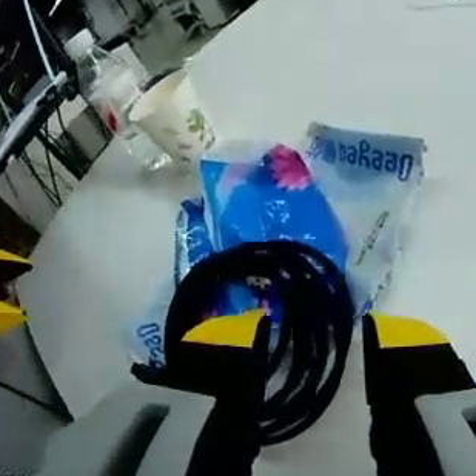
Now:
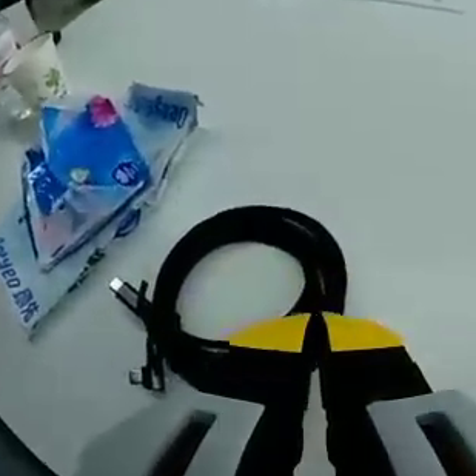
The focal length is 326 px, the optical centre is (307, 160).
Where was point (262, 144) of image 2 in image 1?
out of view
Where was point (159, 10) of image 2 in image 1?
[297, 36]
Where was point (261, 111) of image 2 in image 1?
out of view
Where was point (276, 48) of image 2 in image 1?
[465, 69]
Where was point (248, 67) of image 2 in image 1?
[444, 94]
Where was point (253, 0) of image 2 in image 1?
[406, 16]
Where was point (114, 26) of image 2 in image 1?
[249, 59]
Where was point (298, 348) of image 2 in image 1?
on the gripper
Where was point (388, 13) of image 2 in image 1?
out of view
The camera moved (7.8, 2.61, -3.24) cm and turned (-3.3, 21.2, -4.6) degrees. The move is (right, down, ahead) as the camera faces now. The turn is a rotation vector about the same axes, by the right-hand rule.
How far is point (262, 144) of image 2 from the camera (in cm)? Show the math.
Same point in image 1: out of view, so can't triangulate
Depth ≈ 23.3 cm
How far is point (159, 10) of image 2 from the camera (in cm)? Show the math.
Same point in image 1: (297, 36)
Lens distortion: too large to triangulate
Depth ≈ 45.5 cm
